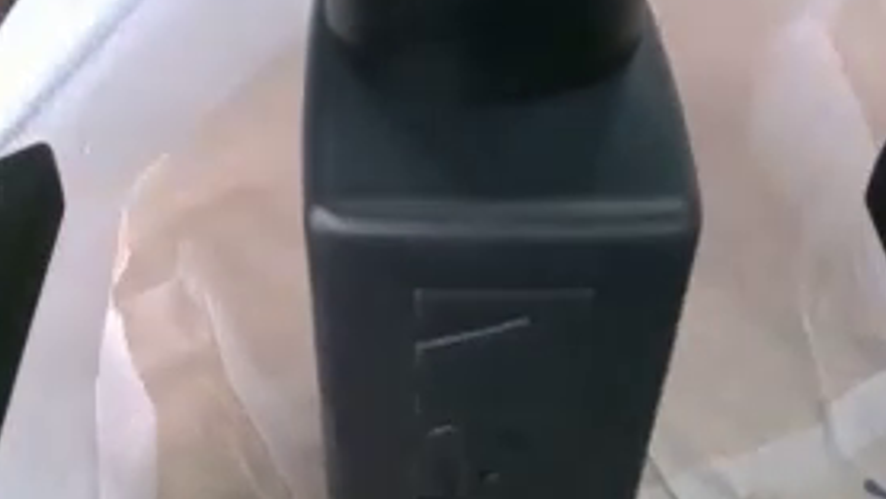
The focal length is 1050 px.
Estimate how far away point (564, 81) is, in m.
0.092
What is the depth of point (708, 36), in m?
0.234
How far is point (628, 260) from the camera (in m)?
0.084
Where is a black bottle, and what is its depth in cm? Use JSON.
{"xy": [503, 180], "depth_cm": 8.6}
